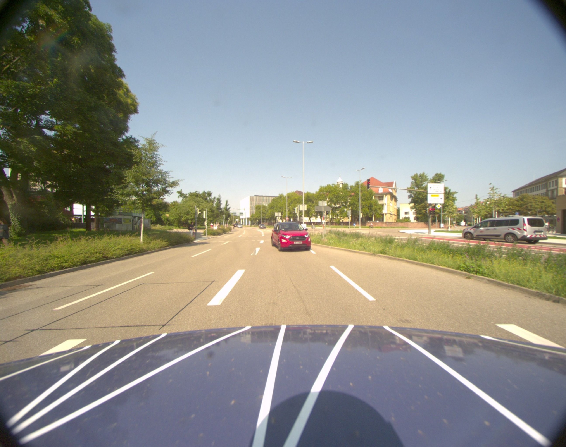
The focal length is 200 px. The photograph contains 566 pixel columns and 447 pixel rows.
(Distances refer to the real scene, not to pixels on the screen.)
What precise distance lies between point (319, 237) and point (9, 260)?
14.2 meters

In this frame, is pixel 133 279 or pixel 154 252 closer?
pixel 133 279

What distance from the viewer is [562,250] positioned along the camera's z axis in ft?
35.9

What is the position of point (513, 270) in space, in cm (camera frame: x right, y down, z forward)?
(545, 107, 472)

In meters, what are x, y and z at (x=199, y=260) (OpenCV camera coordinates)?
(-4.03, 1.64, 9.48)

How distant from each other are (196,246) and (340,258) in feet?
37.6

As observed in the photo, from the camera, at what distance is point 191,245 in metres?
15.9

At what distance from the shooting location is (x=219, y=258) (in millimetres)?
9769

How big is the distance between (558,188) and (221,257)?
408 ft

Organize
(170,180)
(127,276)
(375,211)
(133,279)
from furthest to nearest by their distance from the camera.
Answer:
(375,211)
(170,180)
(127,276)
(133,279)

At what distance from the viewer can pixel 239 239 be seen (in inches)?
815

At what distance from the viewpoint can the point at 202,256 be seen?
10.6 meters

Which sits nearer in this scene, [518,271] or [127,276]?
[518,271]

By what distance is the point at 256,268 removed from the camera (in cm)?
747

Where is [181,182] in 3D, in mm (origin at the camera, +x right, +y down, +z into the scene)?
(-6660, -2812, 12945)

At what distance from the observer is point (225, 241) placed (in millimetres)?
19634

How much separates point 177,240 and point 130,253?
4535mm

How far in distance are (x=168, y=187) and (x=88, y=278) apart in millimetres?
7287

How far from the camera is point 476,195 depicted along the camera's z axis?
28.5 meters

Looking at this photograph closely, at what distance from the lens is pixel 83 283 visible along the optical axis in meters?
6.08

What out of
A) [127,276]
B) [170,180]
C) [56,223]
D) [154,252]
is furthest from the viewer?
[56,223]

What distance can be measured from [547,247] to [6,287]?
25.0 metres

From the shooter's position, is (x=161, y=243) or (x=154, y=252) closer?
(x=154, y=252)
